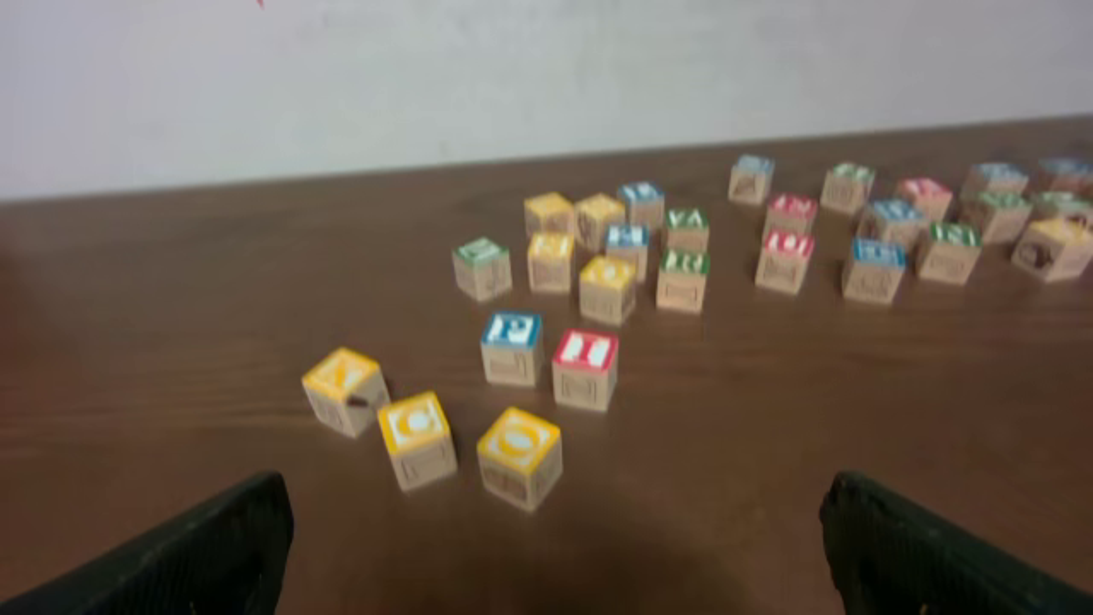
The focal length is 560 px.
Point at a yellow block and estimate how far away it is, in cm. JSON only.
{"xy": [521, 436], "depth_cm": 25.8}
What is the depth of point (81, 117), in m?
0.533
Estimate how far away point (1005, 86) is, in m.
0.599
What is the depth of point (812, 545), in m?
0.240
